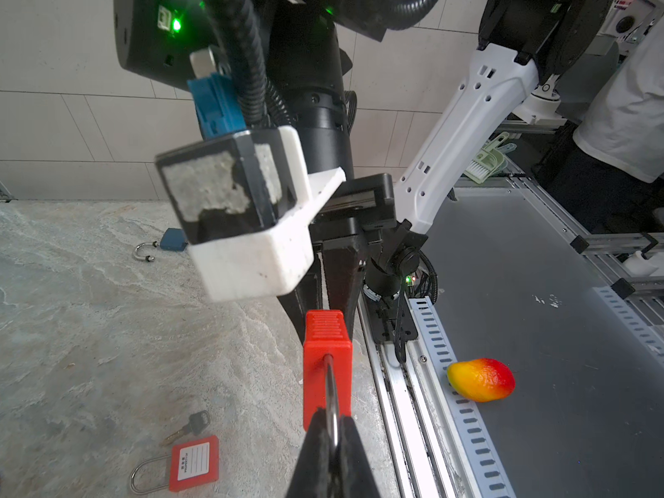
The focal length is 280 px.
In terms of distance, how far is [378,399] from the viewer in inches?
14.55

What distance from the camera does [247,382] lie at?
0.36 m

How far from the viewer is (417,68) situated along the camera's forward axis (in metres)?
0.58

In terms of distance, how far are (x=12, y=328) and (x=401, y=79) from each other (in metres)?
0.76

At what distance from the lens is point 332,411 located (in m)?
0.09

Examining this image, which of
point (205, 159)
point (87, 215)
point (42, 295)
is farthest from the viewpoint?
point (87, 215)

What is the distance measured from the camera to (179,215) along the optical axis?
7.7cm

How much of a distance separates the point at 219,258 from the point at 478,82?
1.136 ft

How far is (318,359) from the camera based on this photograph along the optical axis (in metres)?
0.12

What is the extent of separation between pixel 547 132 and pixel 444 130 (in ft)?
3.42

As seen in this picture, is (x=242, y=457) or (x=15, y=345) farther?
(x=15, y=345)

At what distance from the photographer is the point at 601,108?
36.85 inches

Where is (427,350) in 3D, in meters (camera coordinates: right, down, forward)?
(0.144, 0.145, 0.420)

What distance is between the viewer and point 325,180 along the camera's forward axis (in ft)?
0.47

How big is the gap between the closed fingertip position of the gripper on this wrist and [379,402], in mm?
315

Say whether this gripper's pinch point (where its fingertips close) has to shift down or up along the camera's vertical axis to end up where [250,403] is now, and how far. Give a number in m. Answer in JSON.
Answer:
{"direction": "down", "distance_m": 0.130}

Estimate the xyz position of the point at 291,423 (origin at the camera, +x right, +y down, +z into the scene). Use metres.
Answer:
(-0.050, 0.203, 0.336)

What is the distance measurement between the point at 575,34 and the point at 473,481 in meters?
0.44

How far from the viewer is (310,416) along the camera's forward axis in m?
0.12

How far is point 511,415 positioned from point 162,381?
0.47 metres

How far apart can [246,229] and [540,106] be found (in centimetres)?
135.3

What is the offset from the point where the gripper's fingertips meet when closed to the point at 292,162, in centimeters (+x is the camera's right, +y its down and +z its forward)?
(-1.0, -8.2, 0.1)

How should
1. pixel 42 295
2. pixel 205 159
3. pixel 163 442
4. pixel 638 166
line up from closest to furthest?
pixel 205 159, pixel 163 442, pixel 42 295, pixel 638 166

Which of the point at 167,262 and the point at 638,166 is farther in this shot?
the point at 638,166

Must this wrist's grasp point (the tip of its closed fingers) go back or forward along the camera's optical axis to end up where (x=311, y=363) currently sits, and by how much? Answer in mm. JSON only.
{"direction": "forward", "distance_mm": 25}

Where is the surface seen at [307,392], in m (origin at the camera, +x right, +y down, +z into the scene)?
(-0.011, 0.058, 0.117)

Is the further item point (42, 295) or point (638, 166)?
point (638, 166)
